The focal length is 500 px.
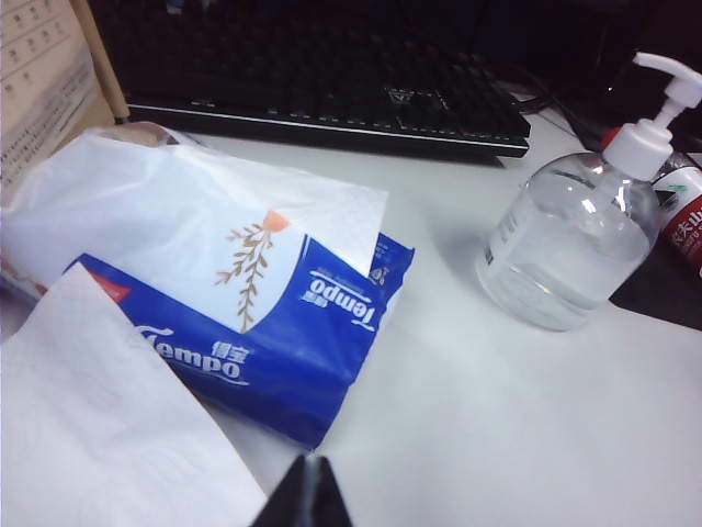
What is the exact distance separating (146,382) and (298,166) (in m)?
0.224

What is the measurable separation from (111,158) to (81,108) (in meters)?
0.100

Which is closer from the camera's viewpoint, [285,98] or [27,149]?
[27,149]

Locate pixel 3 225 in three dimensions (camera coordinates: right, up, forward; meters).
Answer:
(-0.139, 0.015, 0.195)

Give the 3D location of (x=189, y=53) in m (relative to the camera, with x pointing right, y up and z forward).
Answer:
(-0.124, 0.153, 0.361)

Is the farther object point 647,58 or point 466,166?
point 466,166

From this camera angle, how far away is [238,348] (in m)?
0.185

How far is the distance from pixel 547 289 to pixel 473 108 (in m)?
0.215

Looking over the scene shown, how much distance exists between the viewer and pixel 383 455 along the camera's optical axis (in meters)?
0.225

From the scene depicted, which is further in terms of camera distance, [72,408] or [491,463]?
[491,463]

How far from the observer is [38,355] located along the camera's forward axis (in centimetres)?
19.7

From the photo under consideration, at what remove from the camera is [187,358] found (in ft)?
0.622

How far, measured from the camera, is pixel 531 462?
0.248 meters

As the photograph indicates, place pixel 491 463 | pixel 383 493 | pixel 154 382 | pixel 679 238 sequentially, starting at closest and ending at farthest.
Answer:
pixel 154 382 < pixel 383 493 < pixel 491 463 < pixel 679 238

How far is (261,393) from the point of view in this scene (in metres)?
0.191

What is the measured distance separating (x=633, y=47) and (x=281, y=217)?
0.564m

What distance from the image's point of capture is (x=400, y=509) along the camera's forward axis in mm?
210

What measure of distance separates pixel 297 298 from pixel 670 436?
0.246 metres

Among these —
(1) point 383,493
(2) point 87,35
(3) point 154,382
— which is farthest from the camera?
(2) point 87,35

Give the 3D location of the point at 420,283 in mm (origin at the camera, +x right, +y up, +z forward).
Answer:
(39, -12, 322)

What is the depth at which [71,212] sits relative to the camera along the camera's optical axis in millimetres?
197

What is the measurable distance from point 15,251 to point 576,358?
1.000ft

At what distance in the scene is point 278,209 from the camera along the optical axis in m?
0.211
